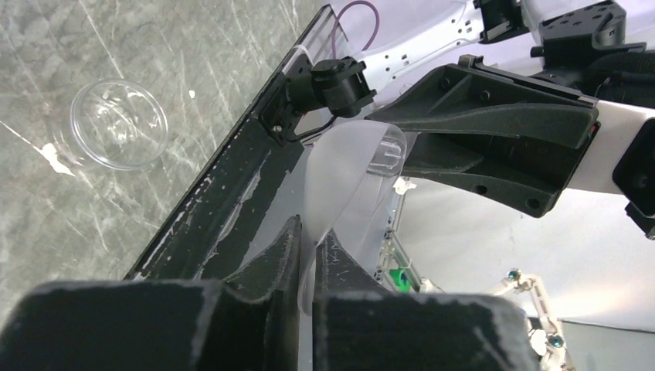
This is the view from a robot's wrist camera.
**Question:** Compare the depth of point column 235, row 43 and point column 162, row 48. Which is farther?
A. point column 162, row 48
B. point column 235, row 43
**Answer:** B

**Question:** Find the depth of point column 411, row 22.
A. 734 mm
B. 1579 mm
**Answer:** A

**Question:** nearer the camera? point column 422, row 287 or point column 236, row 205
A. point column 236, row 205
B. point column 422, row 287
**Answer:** A

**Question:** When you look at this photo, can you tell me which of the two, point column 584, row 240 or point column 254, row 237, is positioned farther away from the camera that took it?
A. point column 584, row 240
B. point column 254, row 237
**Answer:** A

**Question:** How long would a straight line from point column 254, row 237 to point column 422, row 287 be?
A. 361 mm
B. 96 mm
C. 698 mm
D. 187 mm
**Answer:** C

